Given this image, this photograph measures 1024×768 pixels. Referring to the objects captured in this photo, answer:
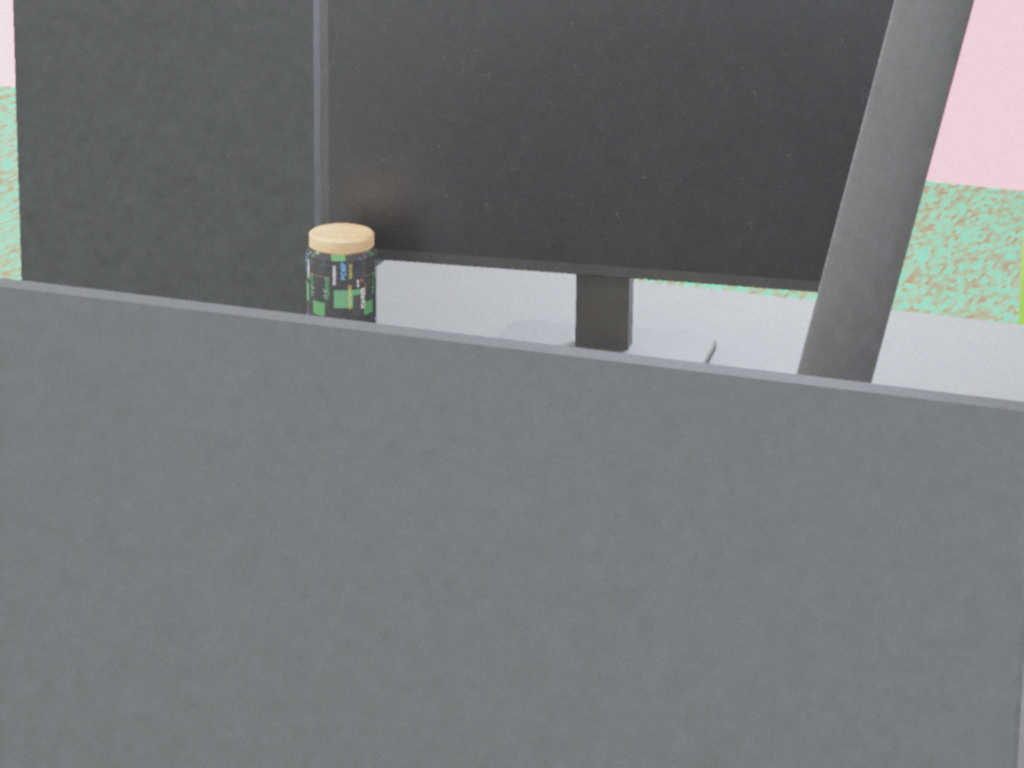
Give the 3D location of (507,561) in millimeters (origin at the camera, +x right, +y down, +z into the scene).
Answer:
(-3, 130, 2691)

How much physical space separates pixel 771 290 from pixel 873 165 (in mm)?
3940

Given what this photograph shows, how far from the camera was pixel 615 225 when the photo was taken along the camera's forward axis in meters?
3.69

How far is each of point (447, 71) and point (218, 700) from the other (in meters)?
1.04

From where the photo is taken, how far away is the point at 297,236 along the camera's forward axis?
428.3 centimetres

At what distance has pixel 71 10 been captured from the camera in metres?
4.29

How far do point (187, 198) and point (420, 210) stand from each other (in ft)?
2.16

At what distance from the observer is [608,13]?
3619 millimetres

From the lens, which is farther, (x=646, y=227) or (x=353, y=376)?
(x=646, y=227)

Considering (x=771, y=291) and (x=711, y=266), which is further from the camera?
(x=771, y=291)

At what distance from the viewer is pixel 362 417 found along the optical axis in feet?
8.85

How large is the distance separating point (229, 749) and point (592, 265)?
1015mm

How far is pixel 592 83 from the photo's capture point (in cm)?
364.5

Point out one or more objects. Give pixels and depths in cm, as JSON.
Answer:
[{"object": "jar", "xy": [342, 273], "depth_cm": 365.2}]

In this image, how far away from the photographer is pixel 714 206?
365.8 centimetres

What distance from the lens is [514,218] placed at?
3.71 metres

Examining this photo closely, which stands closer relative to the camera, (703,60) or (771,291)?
(703,60)

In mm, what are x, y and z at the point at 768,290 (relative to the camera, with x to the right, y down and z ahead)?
(492, -179, 7035)
